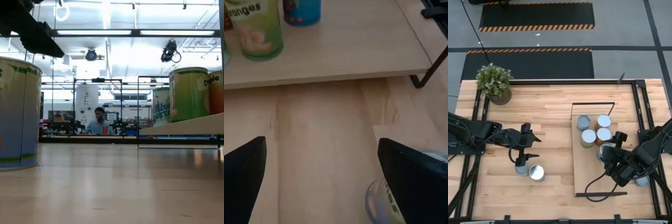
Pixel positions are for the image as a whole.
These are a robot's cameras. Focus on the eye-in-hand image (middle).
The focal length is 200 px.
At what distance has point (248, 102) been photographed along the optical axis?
306mm

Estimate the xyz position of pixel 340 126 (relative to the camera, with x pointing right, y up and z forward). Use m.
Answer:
(0.005, -0.022, 0.302)

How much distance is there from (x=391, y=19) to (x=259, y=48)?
0.793ft

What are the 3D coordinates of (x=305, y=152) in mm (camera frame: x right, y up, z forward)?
(-43, -56, 274)

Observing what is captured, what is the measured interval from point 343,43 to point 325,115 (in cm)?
12.1

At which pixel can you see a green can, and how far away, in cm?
(256, 28), 24.8 cm

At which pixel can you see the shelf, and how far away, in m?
[357,50], 0.327 m

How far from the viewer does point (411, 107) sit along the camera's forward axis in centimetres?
33.5

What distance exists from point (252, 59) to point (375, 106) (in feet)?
0.665

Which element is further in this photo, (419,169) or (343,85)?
(343,85)

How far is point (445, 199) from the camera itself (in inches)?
2.74

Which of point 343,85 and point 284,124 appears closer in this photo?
point 284,124

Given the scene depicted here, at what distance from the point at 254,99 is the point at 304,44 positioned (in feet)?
0.397

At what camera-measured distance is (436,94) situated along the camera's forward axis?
0.354 m

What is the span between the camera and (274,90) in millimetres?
324

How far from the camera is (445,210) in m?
0.070

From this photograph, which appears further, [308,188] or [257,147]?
[308,188]

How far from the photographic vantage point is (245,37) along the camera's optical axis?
9.95 inches

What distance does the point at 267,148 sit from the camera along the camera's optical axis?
0.270 metres
